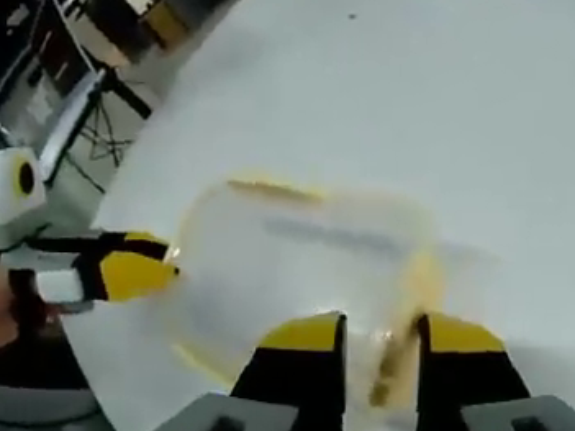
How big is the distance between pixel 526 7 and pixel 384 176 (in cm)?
22.2

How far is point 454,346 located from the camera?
85 mm

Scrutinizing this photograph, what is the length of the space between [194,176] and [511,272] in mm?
369

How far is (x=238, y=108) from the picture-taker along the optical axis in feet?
1.453

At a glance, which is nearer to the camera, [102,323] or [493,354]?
[493,354]

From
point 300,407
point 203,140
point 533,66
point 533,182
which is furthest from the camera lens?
point 203,140

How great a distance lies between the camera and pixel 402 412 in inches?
6.44

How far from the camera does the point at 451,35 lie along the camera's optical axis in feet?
0.880

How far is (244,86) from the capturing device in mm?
470

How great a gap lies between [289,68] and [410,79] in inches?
7.56

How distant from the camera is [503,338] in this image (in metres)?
0.148

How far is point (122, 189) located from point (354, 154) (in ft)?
1.614

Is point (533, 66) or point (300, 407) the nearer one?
point (300, 407)

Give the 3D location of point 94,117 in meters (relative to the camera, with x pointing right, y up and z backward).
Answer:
(-0.648, 0.280, -0.975)

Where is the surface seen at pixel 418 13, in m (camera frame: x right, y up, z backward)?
(0.136, 0.222, -0.315)

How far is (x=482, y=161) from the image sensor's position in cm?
19.8

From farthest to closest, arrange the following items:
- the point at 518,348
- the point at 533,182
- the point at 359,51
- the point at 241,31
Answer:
the point at 241,31 > the point at 359,51 > the point at 533,182 > the point at 518,348

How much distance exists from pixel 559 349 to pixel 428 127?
0.183 metres

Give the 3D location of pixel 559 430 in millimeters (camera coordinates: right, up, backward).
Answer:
(46, -44, -41)

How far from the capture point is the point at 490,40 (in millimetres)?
236

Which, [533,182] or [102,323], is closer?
[533,182]

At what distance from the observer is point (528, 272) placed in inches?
6.00

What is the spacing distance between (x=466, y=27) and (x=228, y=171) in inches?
11.44
